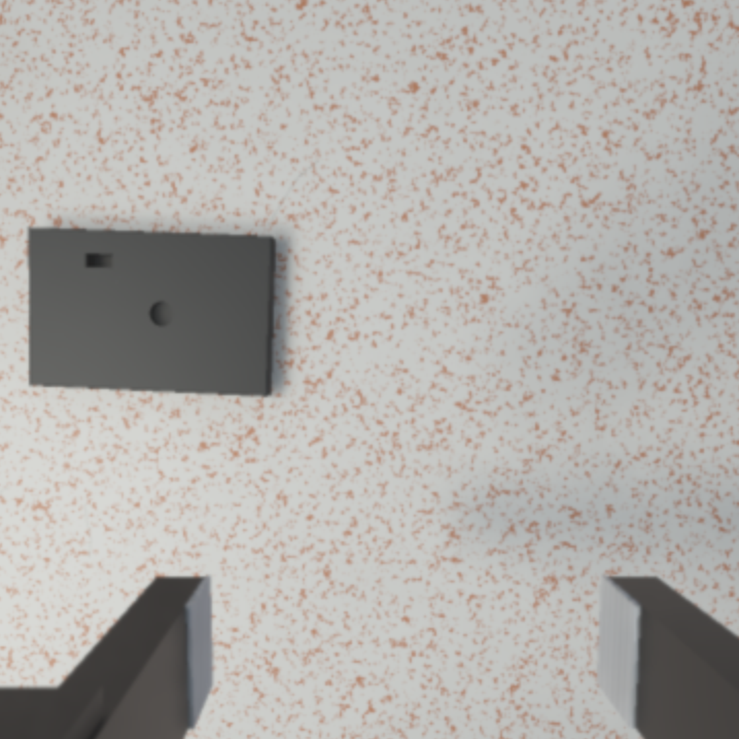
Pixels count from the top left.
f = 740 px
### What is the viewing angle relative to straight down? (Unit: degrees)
2

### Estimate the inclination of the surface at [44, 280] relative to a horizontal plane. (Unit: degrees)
0

